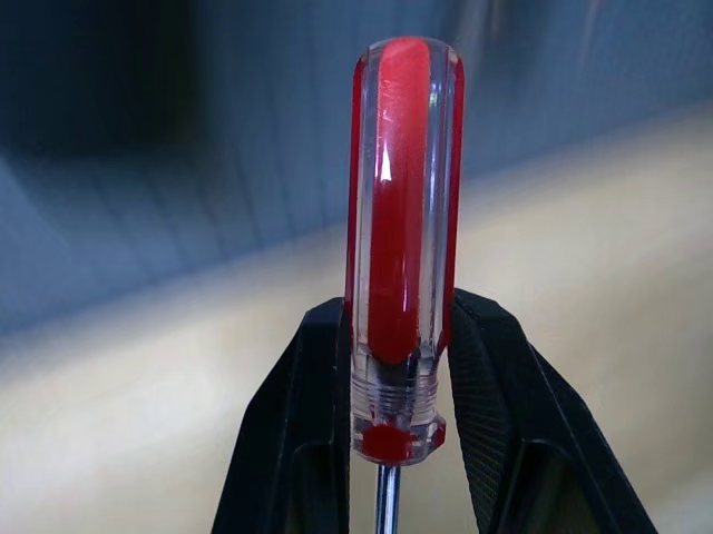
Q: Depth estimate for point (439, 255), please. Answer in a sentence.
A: It's about 8.6 cm away.
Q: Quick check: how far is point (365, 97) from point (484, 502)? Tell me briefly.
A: Roughly 7.5 cm in a straight line.
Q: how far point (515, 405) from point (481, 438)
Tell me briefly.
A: Around 1.1 cm.
